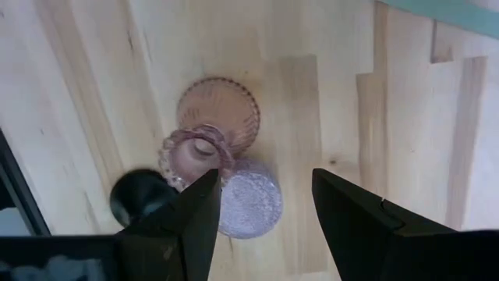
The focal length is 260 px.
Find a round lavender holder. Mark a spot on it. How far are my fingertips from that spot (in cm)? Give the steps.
Where the fingertips would meet: at (273, 184), depth ≈ 10.9 cm
Round lavender holder: at (252, 197), depth ≈ 20.1 cm
Ahead = object depth - fingertip depth = 20.1 - 10.9 = 9.2 cm
Right of the fingertips ≈ -0.8 cm
Down from the fingertips ≈ 2.6 cm
Total distance = √(ahead² + right² + down²) = √(9.2² + (-0.8)² + 2.6²) = 9.6 cm
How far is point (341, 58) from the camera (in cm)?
19.8
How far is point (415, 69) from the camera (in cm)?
20.0
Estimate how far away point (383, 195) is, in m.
0.238
